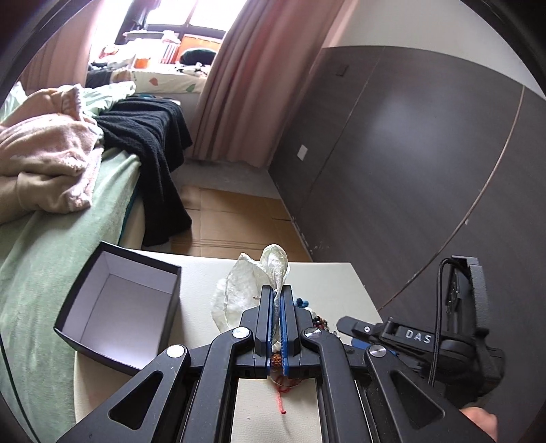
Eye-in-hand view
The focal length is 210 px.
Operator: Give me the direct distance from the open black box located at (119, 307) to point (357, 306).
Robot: About 13.6 inches.
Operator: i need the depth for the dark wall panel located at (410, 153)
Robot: Maybe 23.3 inches.
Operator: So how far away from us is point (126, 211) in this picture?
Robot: Point (126, 211) sits about 18.3 inches away.
